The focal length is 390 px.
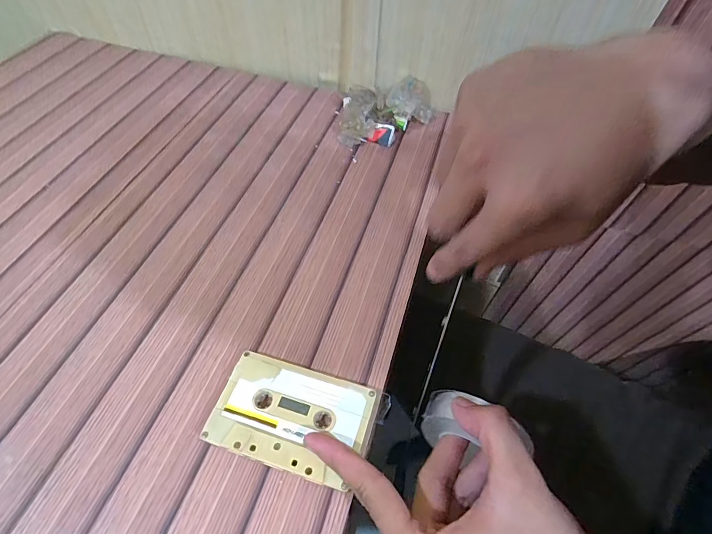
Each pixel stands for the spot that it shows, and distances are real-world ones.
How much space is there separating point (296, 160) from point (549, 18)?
285 mm

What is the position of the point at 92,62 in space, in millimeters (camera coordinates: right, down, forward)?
(-353, -273, 519)

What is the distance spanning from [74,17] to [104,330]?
0.495 meters

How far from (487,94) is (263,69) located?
41.8 cm

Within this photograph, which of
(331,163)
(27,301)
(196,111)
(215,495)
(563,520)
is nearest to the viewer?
(563,520)

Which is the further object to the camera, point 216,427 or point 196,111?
point 196,111

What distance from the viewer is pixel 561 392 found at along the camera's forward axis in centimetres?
43.0

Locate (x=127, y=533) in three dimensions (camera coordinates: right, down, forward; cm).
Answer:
(-13.2, 15.4, 22.4)

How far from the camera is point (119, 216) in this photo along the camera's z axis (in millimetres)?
367

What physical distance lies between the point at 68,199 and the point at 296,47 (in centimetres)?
31.1

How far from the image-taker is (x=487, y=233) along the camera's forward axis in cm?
19.3

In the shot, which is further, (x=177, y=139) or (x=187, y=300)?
(x=177, y=139)

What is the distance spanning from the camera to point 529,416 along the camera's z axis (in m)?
0.413

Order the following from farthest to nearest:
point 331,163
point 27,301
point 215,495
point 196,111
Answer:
point 196,111, point 331,163, point 27,301, point 215,495

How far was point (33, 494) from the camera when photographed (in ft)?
0.772

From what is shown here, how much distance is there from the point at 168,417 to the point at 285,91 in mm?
401

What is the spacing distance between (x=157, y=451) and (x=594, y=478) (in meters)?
0.379

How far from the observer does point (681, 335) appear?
28.11 inches

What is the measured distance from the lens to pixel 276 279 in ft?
1.071

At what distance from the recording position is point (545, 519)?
0.610 ft

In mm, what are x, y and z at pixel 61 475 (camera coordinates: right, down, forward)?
(-183, 129, 241)

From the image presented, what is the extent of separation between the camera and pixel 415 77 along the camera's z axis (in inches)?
18.23
